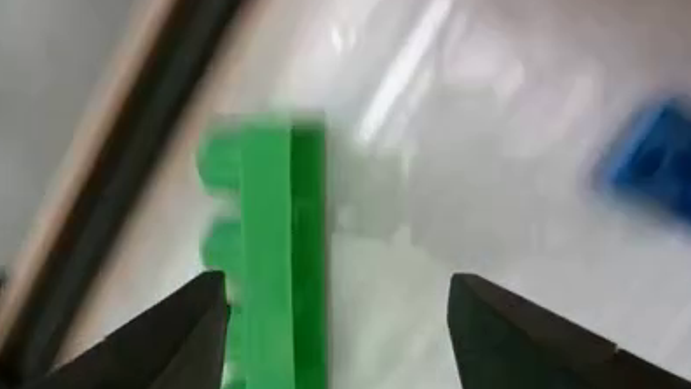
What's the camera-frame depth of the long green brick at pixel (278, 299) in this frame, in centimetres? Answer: 19.6 centimeters.
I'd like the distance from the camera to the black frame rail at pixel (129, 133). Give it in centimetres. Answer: 21.9 centimeters.
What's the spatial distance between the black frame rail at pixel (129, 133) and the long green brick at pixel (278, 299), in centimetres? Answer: 9.1 centimeters.
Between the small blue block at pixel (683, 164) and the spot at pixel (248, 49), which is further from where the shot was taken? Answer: The spot at pixel (248, 49).
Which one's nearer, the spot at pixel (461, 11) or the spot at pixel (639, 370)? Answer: The spot at pixel (639, 370).
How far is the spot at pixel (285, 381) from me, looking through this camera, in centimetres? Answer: 19.9 centimeters.
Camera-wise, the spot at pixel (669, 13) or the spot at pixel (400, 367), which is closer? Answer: The spot at pixel (669, 13).
